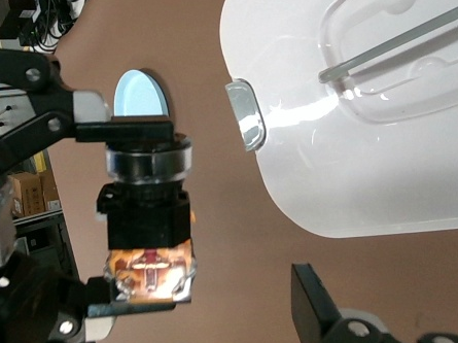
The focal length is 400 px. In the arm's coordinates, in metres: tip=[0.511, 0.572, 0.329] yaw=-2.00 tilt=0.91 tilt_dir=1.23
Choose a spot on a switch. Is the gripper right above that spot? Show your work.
Switch: at (147, 207)
Going straight down, the gripper lands at: (388, 181)
Gap right in the image ≈ -0.036 m
Gap up in the image ≈ 0.016 m, ignoring height (the point only appears below the landing spot because of the viewpoint)
Image right, in the arm's axes = (cos(yaw), sin(yaw)) = (cos(-2.00), sin(-2.00)) = (-0.416, -0.909)
Image up, in the arm's axes = (-sin(yaw), cos(yaw)) = (0.909, -0.416)
Move = gap right × image right + gap up × image up = -0.036 × (-0.416, -0.909) + 0.016 × (0.909, -0.416) = (0.030, 0.026) m
Goal = tip + move = (0.511, 0.572) + (0.030, 0.026) = (0.541, 0.598) m
Distance to move = √(0.030² + 0.026²) = 0.040 m
Lined up (within 0.02 m)? 0.040 ≥ 0.02, so no
